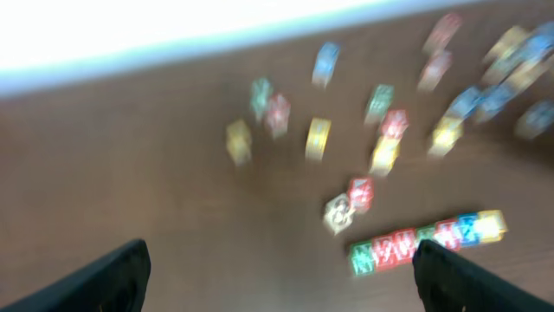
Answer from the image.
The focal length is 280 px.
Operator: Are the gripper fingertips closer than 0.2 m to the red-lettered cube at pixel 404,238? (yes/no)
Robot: no
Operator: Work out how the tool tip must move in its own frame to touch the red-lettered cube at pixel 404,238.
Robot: right: 0.168 m; down: 0.191 m; forward: 0.217 m
